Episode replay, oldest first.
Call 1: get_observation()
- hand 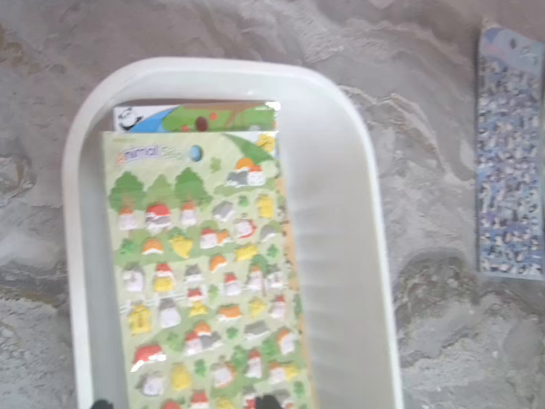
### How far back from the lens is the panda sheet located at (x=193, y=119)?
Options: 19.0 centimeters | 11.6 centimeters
19.0 centimeters

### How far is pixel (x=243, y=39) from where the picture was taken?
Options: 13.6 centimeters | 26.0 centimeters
26.0 centimeters

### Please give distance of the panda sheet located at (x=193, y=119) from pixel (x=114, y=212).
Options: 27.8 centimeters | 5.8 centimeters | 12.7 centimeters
5.8 centimeters

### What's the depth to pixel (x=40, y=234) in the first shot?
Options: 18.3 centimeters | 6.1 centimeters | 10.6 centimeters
18.3 centimeters

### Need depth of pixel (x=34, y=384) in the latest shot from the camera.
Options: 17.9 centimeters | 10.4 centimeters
17.9 centimeters

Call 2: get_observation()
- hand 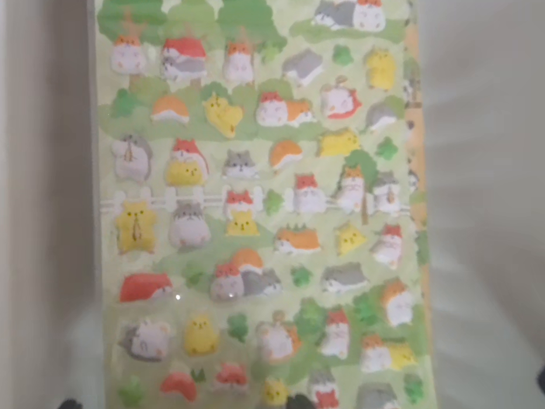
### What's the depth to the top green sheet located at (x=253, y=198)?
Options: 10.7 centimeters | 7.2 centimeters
10.7 centimeters

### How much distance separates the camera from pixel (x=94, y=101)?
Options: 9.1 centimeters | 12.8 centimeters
9.1 centimeters

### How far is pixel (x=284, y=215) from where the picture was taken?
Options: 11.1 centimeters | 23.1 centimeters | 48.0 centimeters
11.1 centimeters

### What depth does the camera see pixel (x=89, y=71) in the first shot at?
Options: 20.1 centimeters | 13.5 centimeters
20.1 centimeters

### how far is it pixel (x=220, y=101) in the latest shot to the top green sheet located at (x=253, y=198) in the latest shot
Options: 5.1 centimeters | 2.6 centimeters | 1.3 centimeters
2.6 centimeters

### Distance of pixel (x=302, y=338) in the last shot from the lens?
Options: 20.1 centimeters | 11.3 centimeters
11.3 centimeters

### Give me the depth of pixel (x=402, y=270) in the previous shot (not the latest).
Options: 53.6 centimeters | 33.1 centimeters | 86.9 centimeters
33.1 centimeters

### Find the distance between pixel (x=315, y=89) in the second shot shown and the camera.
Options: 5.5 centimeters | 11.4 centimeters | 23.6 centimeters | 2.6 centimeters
11.4 centimeters

